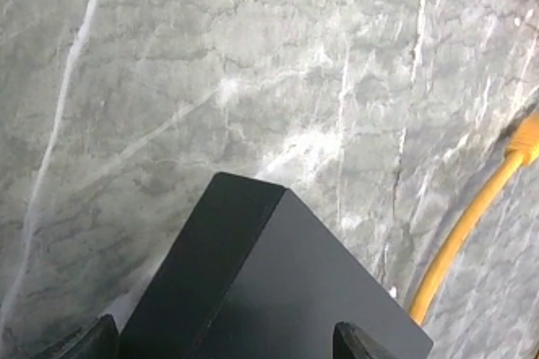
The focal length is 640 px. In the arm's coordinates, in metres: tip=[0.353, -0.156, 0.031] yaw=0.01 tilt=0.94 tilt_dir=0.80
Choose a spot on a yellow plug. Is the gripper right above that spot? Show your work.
Yellow plug: at (534, 132)
Where the gripper would land: (217, 334)
Gap right in the picture: about 0.173 m
Gap up in the picture: about 0.039 m
Picture right, in the arm's axes = (cos(yaw), sin(yaw)) = (cos(0.01), sin(0.01)) = (1.000, 0.010)
Picture up, in the arm's axes = (-sin(yaw), cos(yaw)) = (-0.010, 1.000)
Move = gap right * picture right + gap up * picture up = 0.173 * (1.000, 0.010) + 0.039 * (-0.010, 1.000) = (0.173, 0.041) m
Goal = tip + move = (0.353, -0.156) + (0.173, 0.041) = (0.526, -0.115) m
Length of the move = sqrt(0.173^2 + 0.041^2) = 0.178 m
Lined up (within 0.02 m)? 0.178 >= 0.02, so no
